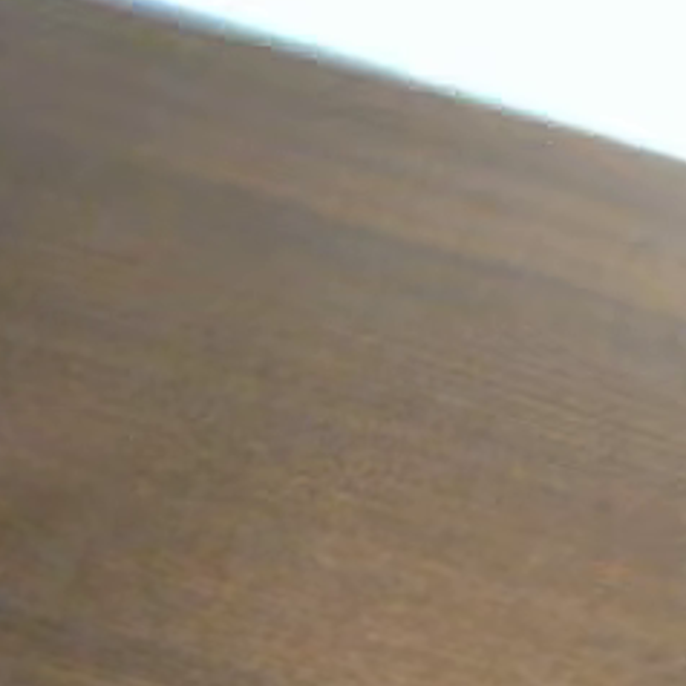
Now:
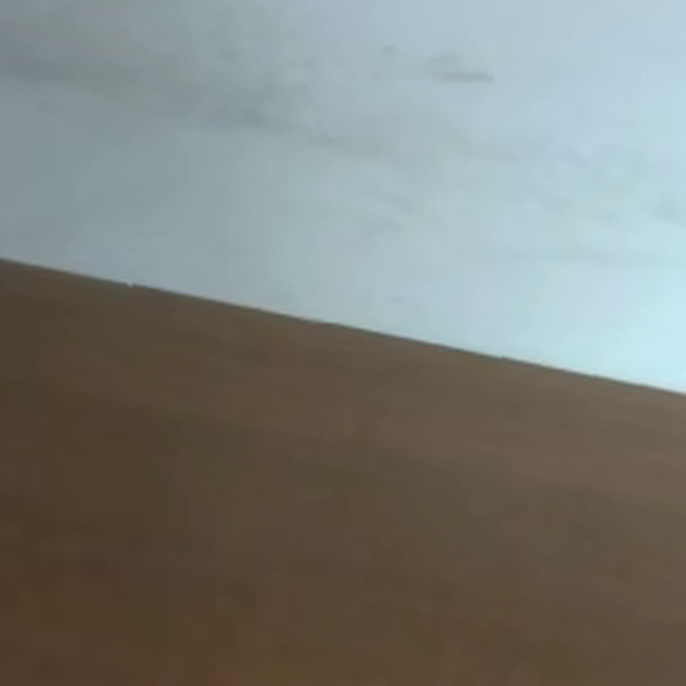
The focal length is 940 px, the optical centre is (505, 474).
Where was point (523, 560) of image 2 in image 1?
[634, 419]
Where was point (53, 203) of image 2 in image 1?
out of view
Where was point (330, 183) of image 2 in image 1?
out of view
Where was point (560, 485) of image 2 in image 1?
out of view
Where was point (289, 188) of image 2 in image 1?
out of view
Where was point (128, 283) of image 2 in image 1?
[217, 22]
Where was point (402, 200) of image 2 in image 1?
out of view
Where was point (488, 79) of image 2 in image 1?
out of view
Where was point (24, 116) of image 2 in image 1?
out of view
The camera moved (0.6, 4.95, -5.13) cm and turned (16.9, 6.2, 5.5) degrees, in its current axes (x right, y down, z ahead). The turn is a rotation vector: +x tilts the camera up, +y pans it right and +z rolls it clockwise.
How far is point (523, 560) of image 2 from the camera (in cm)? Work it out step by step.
Same point in image 1: (634, 419)
Lens distortion: small
Corrected for the turn = (634, 419) rotated by (-16.9, -6.2, -5.5) degrees = (540, 692)
Parallax in y = 692 - 560 = 132 px
Pixels from centre = 692 - 474 = 218 px
Depth = (focal length × move down - pixels from centre × move ahead) / parallax = (940 × 4.95 - 218 × (-5.13)) / 132 = (4653 - (-1118.34)) / 132 = 5771.34 / 132 = 43.7 cm
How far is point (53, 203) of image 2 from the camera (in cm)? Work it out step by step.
Same point in image 1: out of view, so can't triangulate
Depth ≈ 59.2 cm
